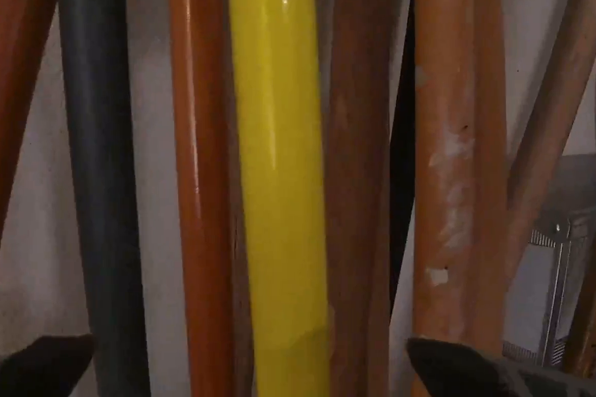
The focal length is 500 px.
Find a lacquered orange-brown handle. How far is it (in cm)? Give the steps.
Position in the image: (195, 136)
Opposite edges: (179, 219), (232, 217)
Size in the image = √((232 − 179)² + (219 − 217)²) = 53 px
True size ≈ 2.3 cm
Distance from the camera = focal length × true size ÷ size in the image = 500 × 2.3 ÷ 53 = 21.7 cm
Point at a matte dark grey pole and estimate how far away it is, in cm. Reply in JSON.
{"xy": [89, 65], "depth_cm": 21.3}
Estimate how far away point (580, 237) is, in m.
0.480
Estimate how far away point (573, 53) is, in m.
0.338
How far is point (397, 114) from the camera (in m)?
0.421
